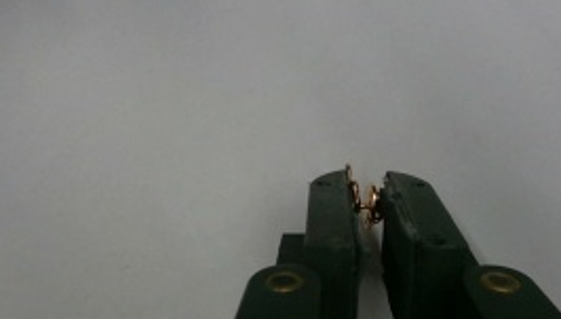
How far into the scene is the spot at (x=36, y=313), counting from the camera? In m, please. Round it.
0.12 meters
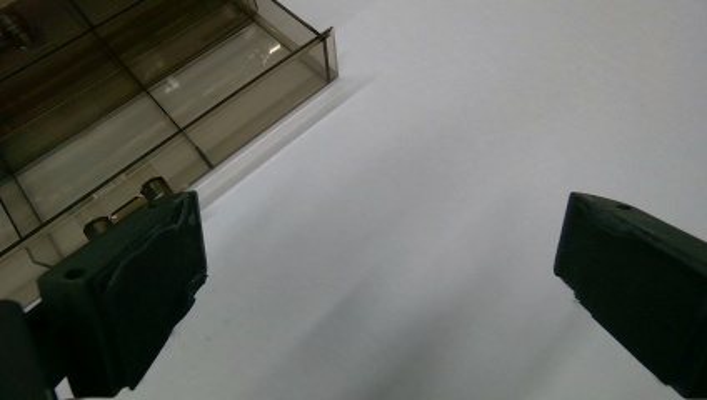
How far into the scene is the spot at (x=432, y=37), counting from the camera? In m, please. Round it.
0.20 meters
